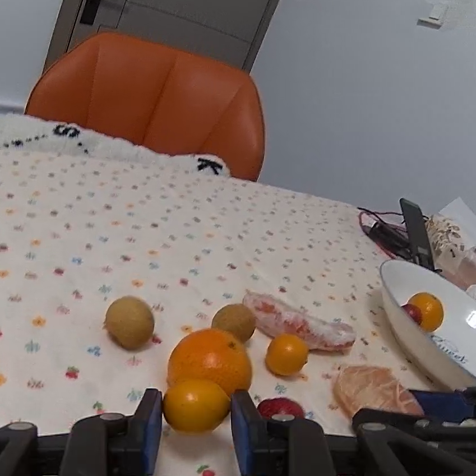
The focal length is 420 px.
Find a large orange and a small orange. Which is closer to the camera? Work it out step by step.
Large orange: at (210, 354), depth ~ 19.1 cm
Small orange: at (288, 351), depth ~ 24.2 cm
Comparison: 19.1 < 24.2
Answer: large orange
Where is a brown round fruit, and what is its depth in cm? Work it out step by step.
Pixel: (235, 318)
Endpoints: (218, 311), (254, 329)
Size in the image = sqrt((254 - 218)**2 + (329 - 311)**2) = 40 px
Actual size ~ 2.5 cm
Distance = focal length * actual size / size in the image = 420 * 2.5 / 40 = 26.2 cm
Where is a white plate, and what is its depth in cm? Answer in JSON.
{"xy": [472, 349], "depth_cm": 37.6}
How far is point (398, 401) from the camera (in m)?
0.22
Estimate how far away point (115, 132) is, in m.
0.80
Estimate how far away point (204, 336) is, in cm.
20.1
